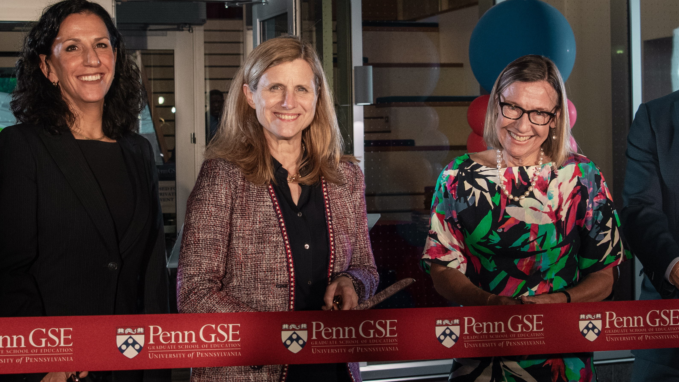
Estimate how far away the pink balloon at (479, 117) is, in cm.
527.0
